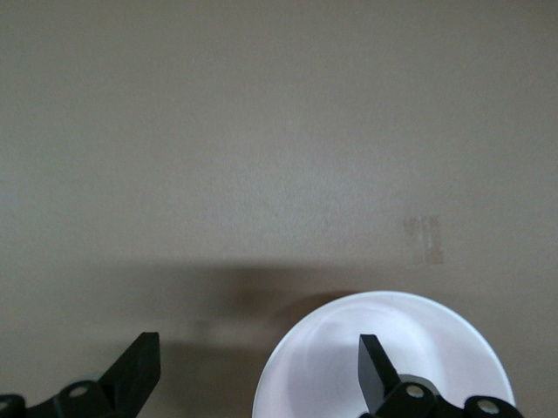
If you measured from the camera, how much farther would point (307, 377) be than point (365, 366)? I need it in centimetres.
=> 5.4 centimetres
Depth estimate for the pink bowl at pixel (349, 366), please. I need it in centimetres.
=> 19.1 centimetres
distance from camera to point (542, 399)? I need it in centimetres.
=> 19.5 centimetres
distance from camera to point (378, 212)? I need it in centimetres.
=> 20.3 centimetres
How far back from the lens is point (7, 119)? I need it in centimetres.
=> 20.5 centimetres
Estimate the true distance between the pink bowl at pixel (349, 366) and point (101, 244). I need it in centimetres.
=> 16.1 centimetres
